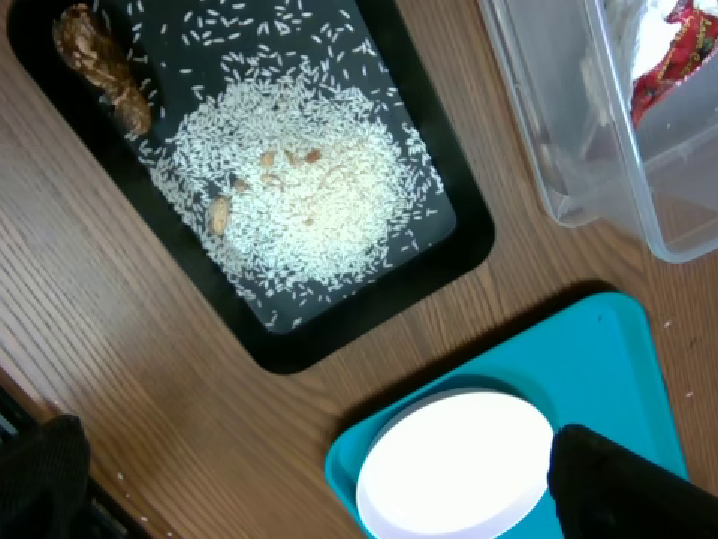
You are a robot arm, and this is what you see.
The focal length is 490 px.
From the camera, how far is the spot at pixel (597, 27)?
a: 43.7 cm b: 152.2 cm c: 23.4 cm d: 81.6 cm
c
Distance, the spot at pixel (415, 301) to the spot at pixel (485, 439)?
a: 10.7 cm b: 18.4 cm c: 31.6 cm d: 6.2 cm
b
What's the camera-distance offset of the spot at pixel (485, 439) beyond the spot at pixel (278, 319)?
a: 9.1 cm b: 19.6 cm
a
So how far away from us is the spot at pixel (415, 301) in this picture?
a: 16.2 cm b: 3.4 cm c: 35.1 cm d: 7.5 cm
c
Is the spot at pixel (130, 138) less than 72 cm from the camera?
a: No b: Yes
b
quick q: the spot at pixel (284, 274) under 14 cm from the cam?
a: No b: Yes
a
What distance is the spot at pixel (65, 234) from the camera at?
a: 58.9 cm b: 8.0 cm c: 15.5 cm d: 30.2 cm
d
